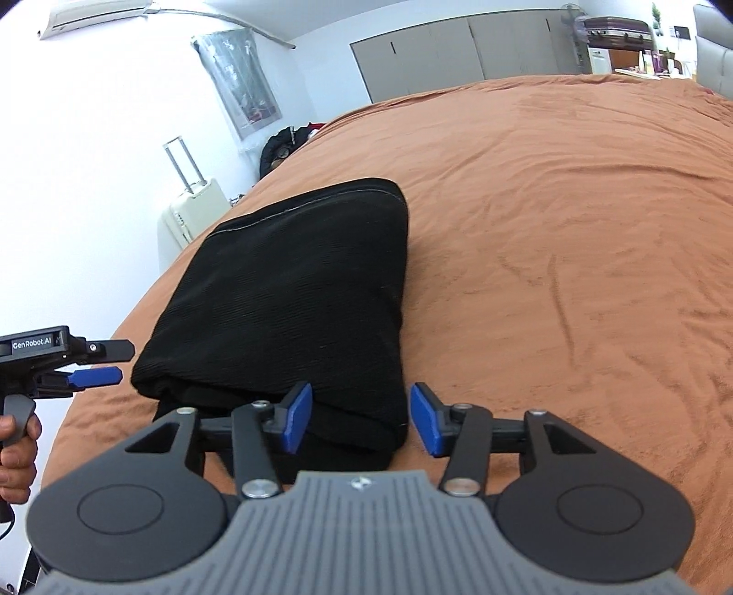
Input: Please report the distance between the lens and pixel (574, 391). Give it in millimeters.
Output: around 179 millimeters
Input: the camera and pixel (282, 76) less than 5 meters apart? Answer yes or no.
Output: yes
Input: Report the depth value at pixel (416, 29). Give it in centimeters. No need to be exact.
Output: around 256 centimeters
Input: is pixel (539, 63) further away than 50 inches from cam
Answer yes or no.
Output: yes
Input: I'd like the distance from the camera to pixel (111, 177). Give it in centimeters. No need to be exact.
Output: around 128 centimeters
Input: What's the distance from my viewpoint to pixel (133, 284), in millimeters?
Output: around 1408 millimeters
